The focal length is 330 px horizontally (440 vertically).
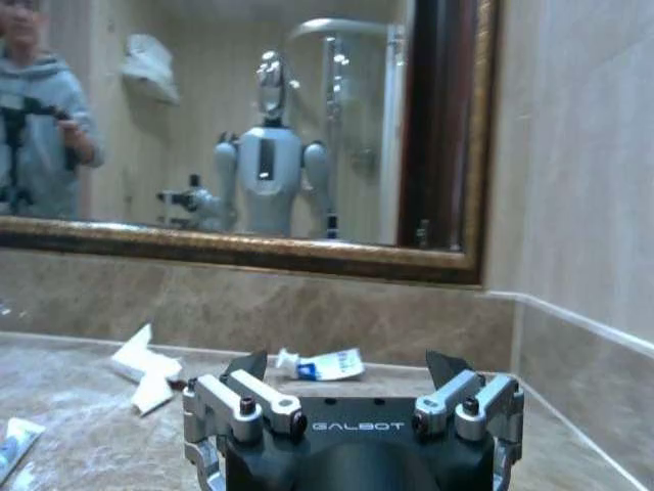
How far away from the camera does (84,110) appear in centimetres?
140.6

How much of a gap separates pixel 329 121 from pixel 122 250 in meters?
1.784

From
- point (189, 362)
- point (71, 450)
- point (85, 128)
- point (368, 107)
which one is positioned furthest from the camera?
point (368, 107)

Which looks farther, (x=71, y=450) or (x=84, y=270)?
(x=84, y=270)

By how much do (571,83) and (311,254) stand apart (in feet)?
1.633

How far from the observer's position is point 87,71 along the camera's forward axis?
163.9 cm

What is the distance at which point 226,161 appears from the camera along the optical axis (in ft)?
4.284

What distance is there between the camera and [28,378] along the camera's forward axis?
51.6 centimetres

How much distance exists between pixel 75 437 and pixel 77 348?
285 millimetres

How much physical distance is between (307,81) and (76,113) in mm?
1332

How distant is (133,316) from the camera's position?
0.657 meters

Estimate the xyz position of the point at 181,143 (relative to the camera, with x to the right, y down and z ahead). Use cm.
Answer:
(-102.1, -56.2, 227.4)

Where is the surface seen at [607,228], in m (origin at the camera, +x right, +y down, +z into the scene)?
(0.389, -0.026, 0.462)

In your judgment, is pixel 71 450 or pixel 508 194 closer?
pixel 71 450

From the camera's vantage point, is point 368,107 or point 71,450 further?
point 368,107

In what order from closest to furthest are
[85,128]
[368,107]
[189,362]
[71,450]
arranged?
[71,450] < [189,362] < [85,128] < [368,107]

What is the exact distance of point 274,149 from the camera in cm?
124.3

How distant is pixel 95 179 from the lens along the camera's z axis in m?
1.708

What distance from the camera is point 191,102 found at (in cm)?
228.7

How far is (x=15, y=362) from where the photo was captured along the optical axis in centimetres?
56.4

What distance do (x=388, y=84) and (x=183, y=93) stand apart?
4.636 ft

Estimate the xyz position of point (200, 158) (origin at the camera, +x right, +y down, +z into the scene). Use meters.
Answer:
(-0.882, -0.486, 2.264)

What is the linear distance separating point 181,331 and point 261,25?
2103 mm
